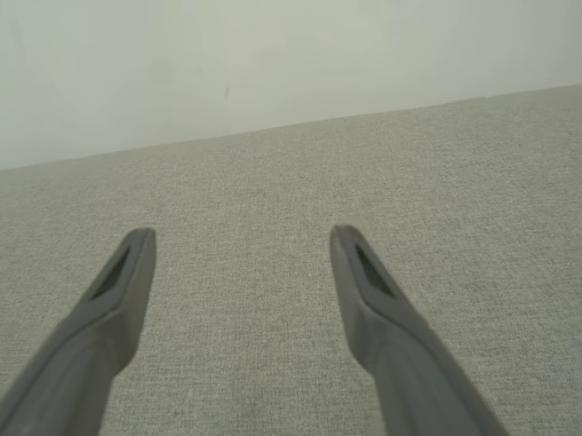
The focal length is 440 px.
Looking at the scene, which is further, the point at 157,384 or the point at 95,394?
the point at 157,384

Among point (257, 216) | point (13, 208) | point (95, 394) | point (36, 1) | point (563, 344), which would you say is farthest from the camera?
point (36, 1)

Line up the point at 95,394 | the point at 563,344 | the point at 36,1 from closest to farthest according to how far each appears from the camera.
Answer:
the point at 95,394, the point at 563,344, the point at 36,1

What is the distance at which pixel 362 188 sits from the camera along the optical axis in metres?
0.311

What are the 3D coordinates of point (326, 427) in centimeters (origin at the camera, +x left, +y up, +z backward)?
(-1.5, -8.8, -18.1)

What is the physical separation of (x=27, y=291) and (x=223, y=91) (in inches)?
16.01

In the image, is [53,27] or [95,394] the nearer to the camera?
[95,394]

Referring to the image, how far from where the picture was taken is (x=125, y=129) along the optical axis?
2.073 ft

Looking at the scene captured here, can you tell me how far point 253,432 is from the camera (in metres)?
0.183

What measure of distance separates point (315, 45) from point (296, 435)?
1.633ft

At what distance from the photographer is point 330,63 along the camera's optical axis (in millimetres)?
578

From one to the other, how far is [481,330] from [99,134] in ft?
1.969

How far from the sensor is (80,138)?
64.1 centimetres

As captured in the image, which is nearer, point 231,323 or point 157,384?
point 157,384

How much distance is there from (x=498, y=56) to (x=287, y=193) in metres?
0.407

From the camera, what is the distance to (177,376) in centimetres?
20.7

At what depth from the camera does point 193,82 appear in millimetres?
594

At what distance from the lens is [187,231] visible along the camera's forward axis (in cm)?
29.6

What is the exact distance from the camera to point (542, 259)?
23.7 centimetres

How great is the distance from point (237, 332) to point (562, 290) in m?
0.163

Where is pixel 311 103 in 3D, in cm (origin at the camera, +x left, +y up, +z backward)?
(-2.7, 15.8, -60.6)

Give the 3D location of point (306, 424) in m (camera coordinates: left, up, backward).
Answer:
(-0.007, -0.088, -0.183)

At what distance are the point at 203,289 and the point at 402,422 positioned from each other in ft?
0.639
